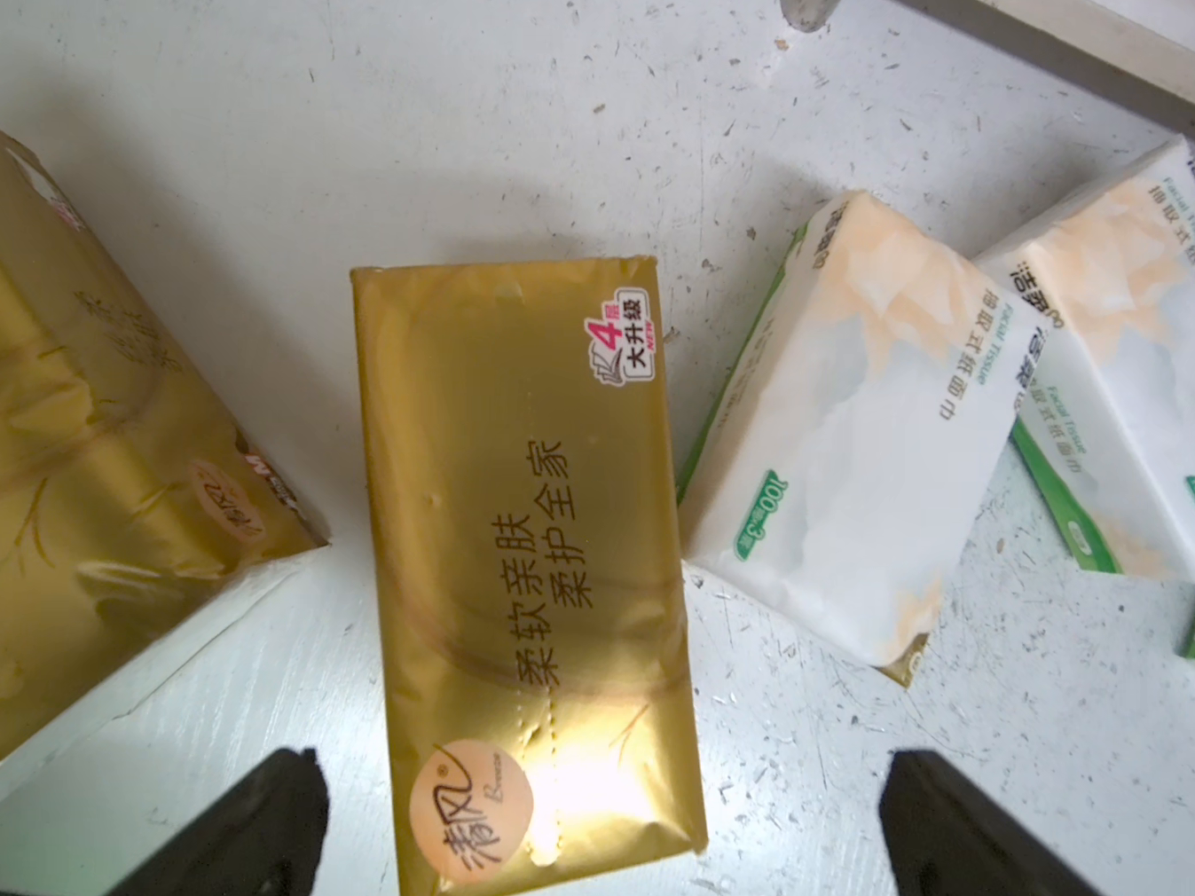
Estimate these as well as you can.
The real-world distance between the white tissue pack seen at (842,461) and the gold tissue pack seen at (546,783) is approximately 12.3 centimeters.
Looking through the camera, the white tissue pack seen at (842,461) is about 18.9 centimeters away.
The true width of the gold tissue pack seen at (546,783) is 7.8 centimeters.
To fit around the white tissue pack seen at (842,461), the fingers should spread 9.1 centimeters.
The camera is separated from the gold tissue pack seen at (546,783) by 14.9 centimeters.
